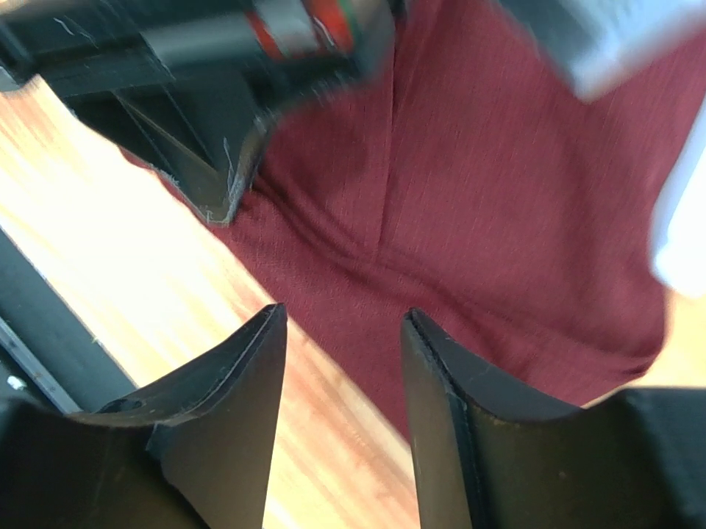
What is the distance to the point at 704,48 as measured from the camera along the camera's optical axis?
228mm

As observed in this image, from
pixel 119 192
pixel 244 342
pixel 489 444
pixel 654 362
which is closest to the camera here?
pixel 489 444

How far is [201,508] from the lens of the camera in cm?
6.8

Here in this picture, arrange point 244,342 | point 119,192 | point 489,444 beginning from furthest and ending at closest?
1. point 119,192
2. point 244,342
3. point 489,444

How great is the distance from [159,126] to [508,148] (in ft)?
0.52

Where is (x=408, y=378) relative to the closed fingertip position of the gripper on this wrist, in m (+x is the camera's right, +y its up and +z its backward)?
(0.019, -0.014, 0.023)

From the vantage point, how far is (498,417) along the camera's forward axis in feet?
0.20

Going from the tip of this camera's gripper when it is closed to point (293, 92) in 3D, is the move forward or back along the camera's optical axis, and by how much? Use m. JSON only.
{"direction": "back", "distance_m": 0.029}

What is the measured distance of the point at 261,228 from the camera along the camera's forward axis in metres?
0.21

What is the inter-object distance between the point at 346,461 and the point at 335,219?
0.12 meters

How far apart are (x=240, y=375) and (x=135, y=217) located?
0.15m

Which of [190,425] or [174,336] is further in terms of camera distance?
[174,336]

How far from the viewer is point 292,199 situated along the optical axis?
0.21 meters

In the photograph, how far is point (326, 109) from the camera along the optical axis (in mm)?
214

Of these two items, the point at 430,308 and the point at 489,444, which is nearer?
the point at 489,444

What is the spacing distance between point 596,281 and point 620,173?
52 mm

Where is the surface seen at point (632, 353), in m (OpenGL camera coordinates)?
(0.134, -0.043, -0.229)

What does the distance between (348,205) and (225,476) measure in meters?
0.15

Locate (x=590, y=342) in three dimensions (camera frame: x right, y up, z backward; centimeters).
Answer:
(11.4, -3.8, -23.0)

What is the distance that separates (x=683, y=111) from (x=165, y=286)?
258mm

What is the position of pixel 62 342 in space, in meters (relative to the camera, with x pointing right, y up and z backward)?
(-0.145, -0.039, -0.232)

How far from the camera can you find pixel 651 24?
3.49 inches

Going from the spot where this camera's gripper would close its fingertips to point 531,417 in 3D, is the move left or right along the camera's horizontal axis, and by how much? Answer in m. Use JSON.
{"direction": "right", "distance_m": 0.028}

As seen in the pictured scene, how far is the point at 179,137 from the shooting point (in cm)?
15.5

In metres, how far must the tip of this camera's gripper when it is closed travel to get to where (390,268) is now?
0.08

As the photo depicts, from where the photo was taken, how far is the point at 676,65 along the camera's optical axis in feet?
0.75

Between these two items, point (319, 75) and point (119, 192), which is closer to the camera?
point (319, 75)
